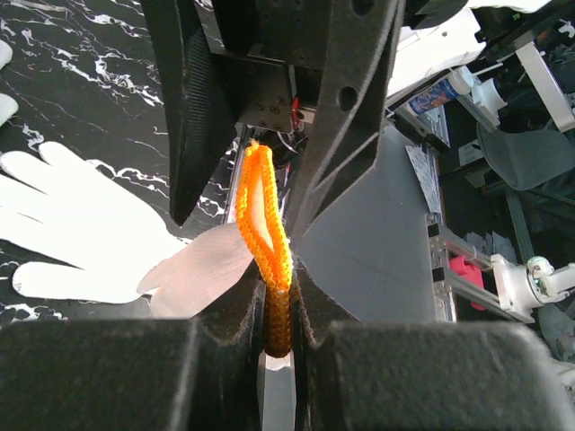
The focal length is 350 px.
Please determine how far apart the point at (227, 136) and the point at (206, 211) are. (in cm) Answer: The distance of the point at (227, 136) from the point at (206, 211) is about 27.5 cm.
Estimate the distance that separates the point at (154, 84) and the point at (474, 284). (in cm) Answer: The real-world distance between the point at (154, 84) and the point at (474, 284) is approximately 80.6 cm.
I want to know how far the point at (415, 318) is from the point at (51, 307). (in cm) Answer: In the real scene, the point at (415, 318) and the point at (51, 307) are separated by 60.1 cm, point to point.
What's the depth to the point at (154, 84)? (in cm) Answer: Measured from the camera, the point at (154, 84) is 48.5 cm away.
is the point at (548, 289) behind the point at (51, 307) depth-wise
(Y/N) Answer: Y
